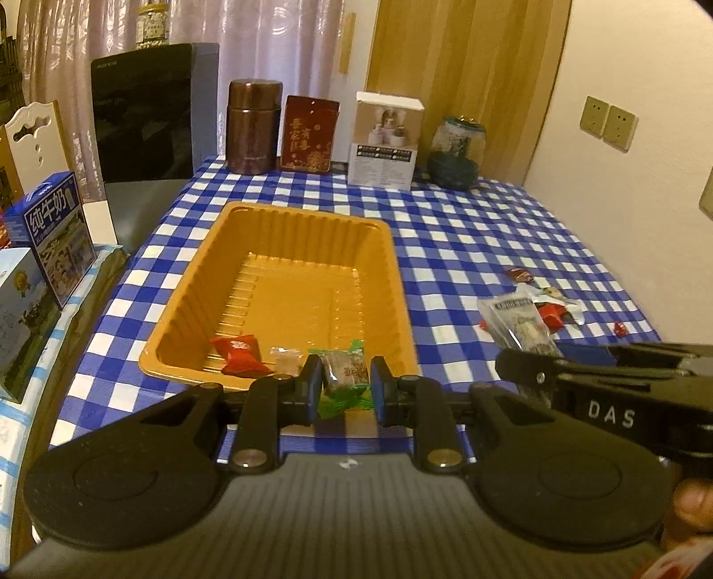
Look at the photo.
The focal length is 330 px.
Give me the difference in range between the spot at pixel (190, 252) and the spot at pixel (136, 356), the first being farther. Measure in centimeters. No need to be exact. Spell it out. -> Fourteen centimetres
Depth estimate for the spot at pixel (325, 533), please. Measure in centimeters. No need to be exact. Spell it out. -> Four centimetres
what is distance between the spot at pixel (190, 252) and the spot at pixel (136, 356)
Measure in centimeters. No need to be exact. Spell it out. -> Eighteen centimetres
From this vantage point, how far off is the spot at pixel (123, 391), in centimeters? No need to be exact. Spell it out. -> Twenty-five centimetres
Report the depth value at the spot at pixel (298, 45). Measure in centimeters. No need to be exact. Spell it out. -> One hundred twenty-one centimetres
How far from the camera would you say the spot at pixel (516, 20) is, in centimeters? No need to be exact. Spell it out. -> Fifty-five centimetres
